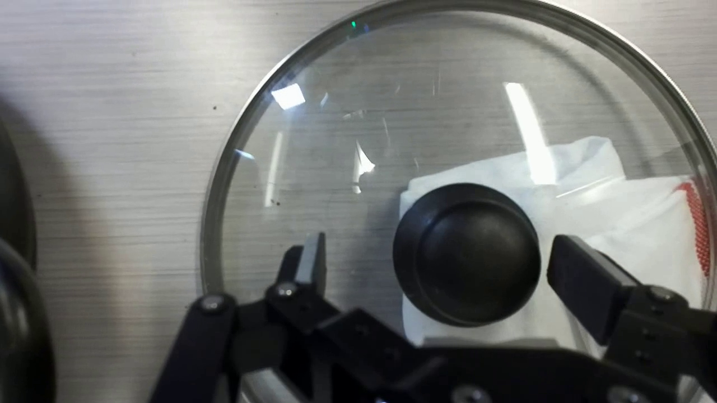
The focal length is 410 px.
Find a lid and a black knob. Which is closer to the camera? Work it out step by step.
Lid: at (491, 94), depth ≈ 21.5 cm
Black knob: at (466, 249), depth ≈ 15.4 cm
Compare the depths: 15.4 < 21.5
Answer: black knob
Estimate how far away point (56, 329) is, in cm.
21.9
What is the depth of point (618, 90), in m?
0.21
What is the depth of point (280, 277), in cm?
12.7
